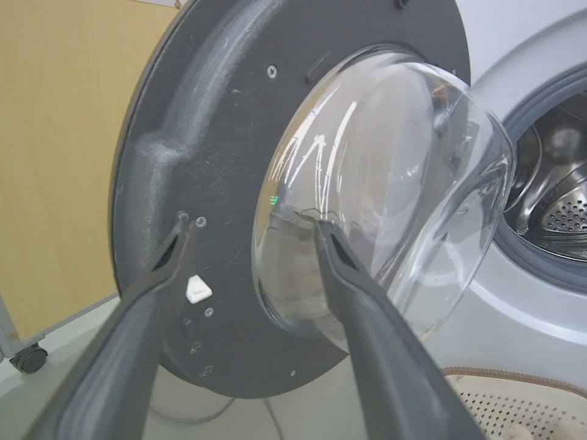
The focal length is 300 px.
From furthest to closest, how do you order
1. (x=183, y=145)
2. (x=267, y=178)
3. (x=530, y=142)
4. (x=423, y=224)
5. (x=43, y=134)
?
1. (x=530, y=142)
2. (x=43, y=134)
3. (x=423, y=224)
4. (x=267, y=178)
5. (x=183, y=145)

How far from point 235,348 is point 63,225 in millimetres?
564

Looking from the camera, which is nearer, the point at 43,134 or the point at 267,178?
the point at 267,178

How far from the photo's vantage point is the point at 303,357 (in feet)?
1.150

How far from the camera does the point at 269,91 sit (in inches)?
7.69

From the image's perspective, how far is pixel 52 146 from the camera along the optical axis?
0.532 metres

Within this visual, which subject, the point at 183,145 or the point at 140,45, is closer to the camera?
the point at 183,145

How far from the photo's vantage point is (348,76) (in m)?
0.231

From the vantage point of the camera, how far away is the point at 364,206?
245 millimetres

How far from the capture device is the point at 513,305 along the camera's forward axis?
21.73 inches

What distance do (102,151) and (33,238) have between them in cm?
22.9

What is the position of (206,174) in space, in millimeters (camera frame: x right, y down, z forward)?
(-56, -29, 185)

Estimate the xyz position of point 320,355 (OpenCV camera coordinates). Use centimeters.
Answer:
(3.3, 16.7, 37.6)

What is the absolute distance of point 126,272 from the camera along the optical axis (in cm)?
17.6

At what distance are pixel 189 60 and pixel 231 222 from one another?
0.108 meters

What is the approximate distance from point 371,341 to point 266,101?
17.2cm

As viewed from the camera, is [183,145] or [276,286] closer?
[183,145]

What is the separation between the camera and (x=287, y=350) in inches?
12.62

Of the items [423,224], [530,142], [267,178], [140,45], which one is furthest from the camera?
[530,142]

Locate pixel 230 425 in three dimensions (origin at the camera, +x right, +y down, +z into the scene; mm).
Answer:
(-124, 408, 582)

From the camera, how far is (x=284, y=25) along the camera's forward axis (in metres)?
0.187

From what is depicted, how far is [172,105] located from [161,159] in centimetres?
3.5

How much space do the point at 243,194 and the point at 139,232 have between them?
0.074 meters
